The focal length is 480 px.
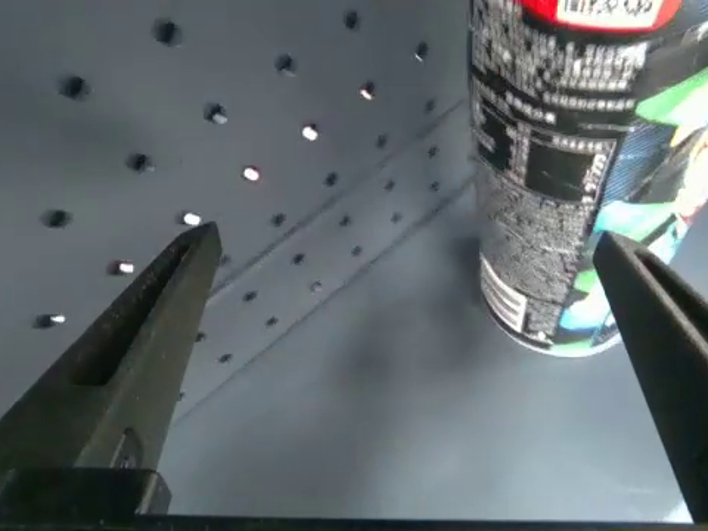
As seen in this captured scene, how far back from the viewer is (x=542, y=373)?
0.198 metres

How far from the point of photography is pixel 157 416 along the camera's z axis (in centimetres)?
9.3

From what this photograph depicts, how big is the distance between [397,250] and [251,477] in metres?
0.120

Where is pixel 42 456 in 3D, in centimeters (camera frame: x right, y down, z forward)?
(-4.4, 2.7, 6.8)

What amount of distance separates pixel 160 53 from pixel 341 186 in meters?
0.083

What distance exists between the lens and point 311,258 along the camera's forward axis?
0.662 feet

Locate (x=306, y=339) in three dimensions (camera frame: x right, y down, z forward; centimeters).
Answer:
(-2.2, 3.4, 22.2)

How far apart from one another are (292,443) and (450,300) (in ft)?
0.307

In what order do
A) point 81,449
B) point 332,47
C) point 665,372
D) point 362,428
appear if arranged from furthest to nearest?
point 362,428 > point 332,47 > point 665,372 > point 81,449

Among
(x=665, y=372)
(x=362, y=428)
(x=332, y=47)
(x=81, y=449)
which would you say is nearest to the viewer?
(x=81, y=449)

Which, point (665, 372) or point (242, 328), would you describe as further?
point (242, 328)

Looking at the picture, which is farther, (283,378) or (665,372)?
(283,378)

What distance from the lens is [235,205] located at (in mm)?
159

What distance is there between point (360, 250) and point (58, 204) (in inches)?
4.93

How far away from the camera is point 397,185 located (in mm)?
207

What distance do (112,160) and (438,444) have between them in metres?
0.153

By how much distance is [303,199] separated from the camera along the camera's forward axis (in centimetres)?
17.7

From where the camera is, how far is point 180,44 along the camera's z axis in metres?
0.117

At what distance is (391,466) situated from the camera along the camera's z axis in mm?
191

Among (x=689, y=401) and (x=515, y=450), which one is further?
(x=515, y=450)

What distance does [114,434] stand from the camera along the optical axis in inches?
3.03

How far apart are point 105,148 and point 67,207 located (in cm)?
1.8

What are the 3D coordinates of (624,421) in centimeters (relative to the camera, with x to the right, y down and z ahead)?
(10.5, 6.0, 18.1)
